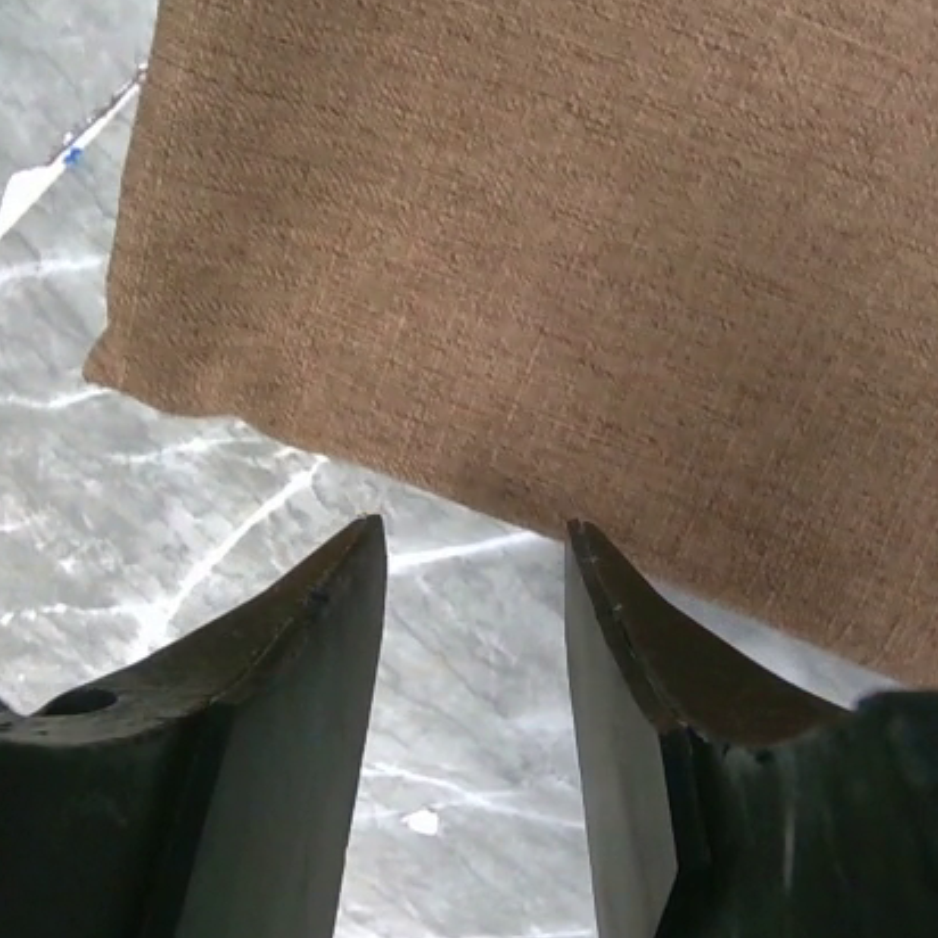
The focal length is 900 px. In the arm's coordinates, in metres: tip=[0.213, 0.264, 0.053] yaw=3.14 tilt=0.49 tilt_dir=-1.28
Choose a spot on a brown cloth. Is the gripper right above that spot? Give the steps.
Brown cloth: pixel (761, 231)
Spot straight below the gripper: (502, 462)
Error right in the image ~ 0.046 m
Error up in the image ~ 0.046 m
Image right, in the arm's axes = (cos(yaw), sin(yaw)) = (cos(3.14), sin(3.14)) = (-1.000, 0.002)
Image up, in the arm's axes = (-sin(yaw), cos(yaw)) = (-0.002, -1.000)
Move = error right * image right + error up * image up = 0.046 * (-1.000, 0.002) + 0.046 * (-0.002, -1.000) = (-0.046, -0.046) m
New position = tip + move = (0.213, 0.264) + (-0.046, -0.046) = (0.167, 0.218) m
Distance to move = sqrt((-0.046)**2 + (-0.046)**2) = 0.065 m
Lined up (within 0.02 m)? 0.065 >= 0.02, so no
